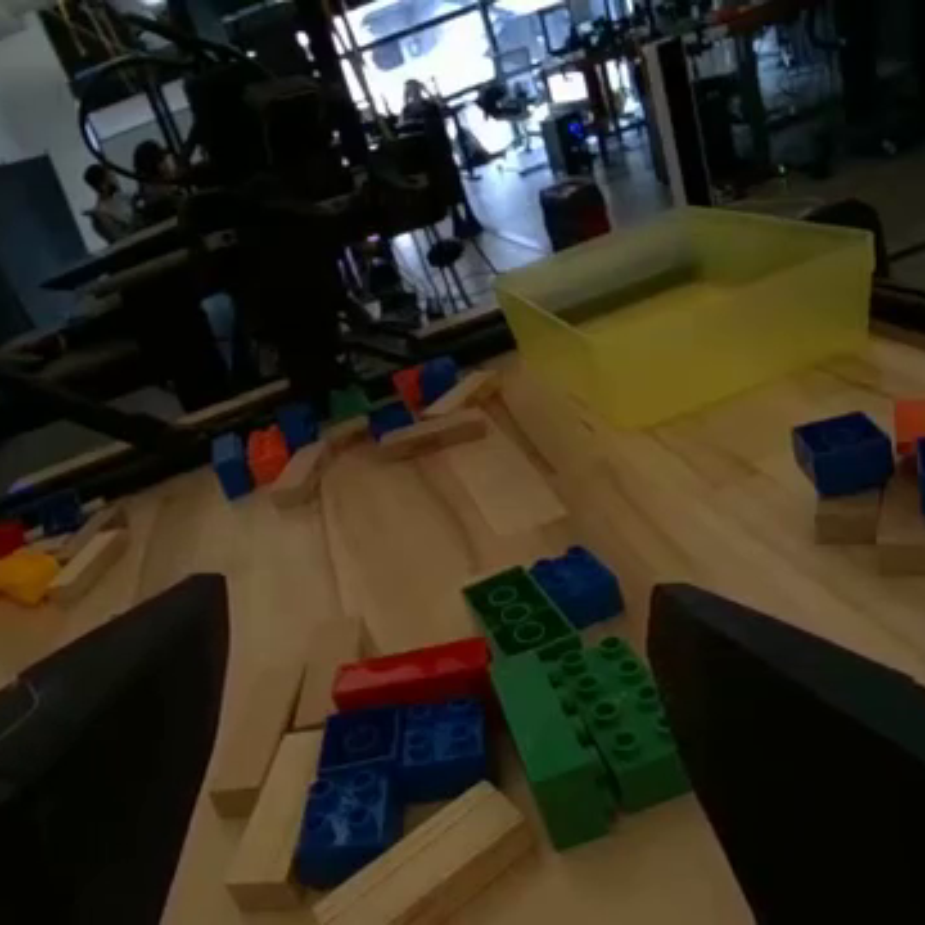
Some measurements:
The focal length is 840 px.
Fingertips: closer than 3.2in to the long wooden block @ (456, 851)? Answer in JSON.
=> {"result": false}
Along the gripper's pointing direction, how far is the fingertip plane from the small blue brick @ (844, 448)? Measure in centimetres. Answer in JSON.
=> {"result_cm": 24.4}
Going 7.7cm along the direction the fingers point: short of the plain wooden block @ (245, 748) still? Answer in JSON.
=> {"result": true}
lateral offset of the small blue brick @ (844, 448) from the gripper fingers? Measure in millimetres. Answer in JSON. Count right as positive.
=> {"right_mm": 193}
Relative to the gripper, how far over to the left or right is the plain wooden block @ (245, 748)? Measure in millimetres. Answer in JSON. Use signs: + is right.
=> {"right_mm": -64}
